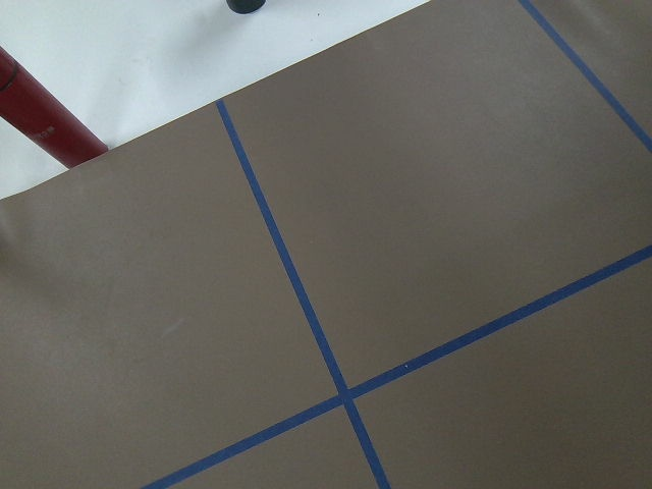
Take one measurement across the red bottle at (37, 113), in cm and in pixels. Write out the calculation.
Actual size ≈ 5.5 cm
Edge pixels: (21, 132), (54, 97)
Size in the image = √((54 - 21)² + (132 - 97)²) = 48 px
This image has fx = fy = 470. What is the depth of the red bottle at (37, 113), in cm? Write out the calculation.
Distance from the camera = focal length · actual size / size in the image = 470 · 5.5 / 48 = 53.9 cm
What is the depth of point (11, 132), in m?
0.678
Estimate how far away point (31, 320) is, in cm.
53.4
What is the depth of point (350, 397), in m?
0.455
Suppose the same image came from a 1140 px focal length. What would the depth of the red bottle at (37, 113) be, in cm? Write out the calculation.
Distance from the camera = focal length · actual size / size in the image = 1140 · 5.5 / 48 = 130.6 cm
